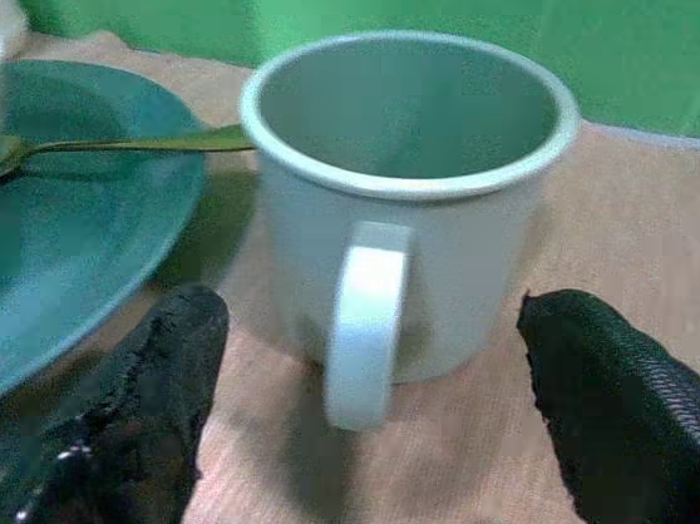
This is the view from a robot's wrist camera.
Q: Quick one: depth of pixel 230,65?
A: roughly 309 millimetres
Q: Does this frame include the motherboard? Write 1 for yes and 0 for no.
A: 0
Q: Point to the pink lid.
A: I can't see the pink lid here.
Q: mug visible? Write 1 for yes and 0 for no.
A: 1
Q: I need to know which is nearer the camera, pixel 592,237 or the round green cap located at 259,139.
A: I can't find the round green cap in this picture.
